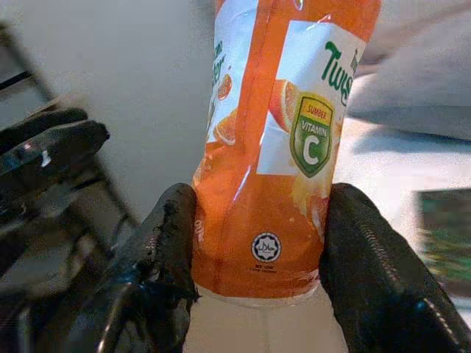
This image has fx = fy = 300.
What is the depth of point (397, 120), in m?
0.42
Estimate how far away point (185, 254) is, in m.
0.07
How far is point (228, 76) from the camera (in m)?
0.08
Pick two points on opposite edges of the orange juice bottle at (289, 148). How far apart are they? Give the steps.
Real span: about 3.6 cm
Endpoints: (207, 138), (336, 155)
Span in the image = sqrt((336 - 207)^2 + (155 - 138)^2) = 130 px
